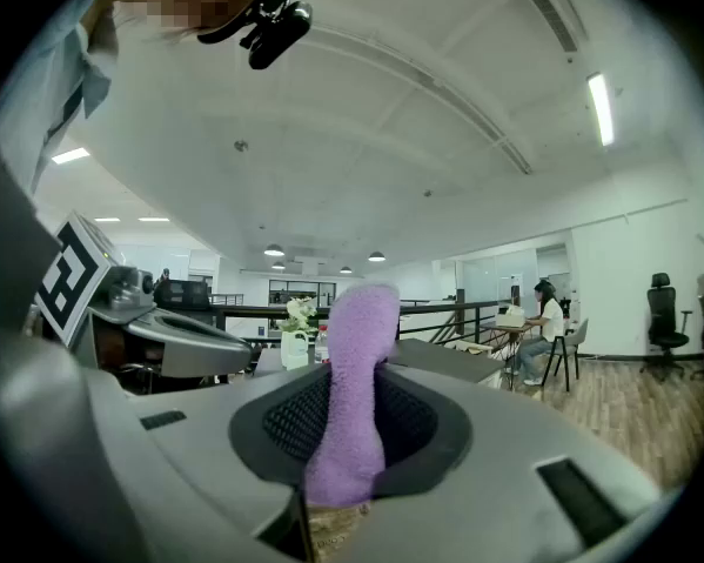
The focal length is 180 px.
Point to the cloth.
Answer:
(354,367)

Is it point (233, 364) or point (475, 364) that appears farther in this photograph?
point (475, 364)

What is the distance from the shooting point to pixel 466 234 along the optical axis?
11.614ft

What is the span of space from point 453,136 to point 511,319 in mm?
2807

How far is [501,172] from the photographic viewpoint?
2520mm

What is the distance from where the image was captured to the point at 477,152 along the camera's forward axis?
7.302 feet

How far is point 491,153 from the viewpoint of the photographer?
215.8 centimetres

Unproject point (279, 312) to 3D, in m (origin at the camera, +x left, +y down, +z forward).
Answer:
(0.507, 0.215, 1.172)

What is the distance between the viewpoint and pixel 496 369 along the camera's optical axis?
2.359ft

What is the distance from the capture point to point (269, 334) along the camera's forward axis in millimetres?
7805

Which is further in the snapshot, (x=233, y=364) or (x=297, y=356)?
(x=297, y=356)

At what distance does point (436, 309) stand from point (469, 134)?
9.117ft

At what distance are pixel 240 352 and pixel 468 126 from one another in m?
3.436

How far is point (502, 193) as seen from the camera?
2681 mm

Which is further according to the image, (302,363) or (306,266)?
(306,266)

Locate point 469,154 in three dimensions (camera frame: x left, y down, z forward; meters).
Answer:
(-2.082, -2.230, 2.326)

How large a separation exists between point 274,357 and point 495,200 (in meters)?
4.457

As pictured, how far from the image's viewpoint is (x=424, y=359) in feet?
3.189
